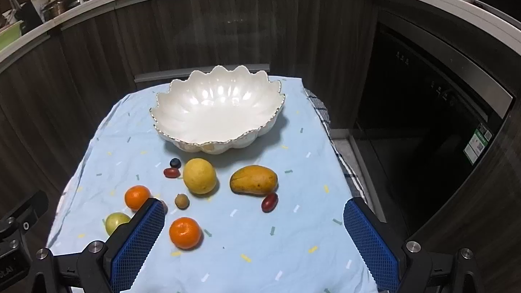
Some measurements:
Question: Which way does the green fruit located at (115,219) slide in the picture if it's pulled toward the mango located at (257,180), left or right?
Answer: Right

Question: Which horizontal direction in the image must a gripper holding the mango go to deliver it to the green fruit located at (115,219), left or right?
Answer: Left

